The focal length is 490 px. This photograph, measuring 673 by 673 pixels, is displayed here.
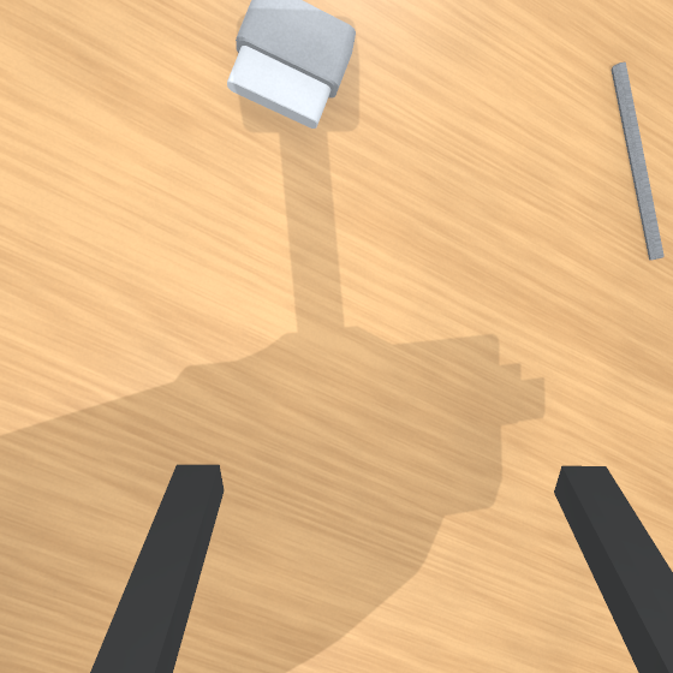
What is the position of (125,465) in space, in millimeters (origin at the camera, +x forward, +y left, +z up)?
(142, 62, -38)

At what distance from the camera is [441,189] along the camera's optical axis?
0.527 ft

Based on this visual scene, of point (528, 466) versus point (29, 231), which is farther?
point (528, 466)

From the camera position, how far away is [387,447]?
0.517ft

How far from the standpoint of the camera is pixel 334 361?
0.154 metres

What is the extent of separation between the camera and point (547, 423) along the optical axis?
168 millimetres

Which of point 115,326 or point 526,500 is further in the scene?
point 526,500

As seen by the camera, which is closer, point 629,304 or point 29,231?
point 29,231

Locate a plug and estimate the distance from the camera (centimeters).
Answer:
[291,58], 14.1 centimeters

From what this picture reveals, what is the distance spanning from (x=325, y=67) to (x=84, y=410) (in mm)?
121

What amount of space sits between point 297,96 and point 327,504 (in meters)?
0.124

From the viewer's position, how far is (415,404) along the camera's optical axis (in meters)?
0.159

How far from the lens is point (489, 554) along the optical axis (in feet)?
0.540

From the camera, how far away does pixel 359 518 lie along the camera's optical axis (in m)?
0.156

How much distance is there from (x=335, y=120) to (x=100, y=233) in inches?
3.12

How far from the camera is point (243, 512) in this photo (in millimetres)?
149

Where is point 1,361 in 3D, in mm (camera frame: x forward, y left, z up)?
(136, 93, -7)

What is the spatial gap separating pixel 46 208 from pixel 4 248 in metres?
0.016
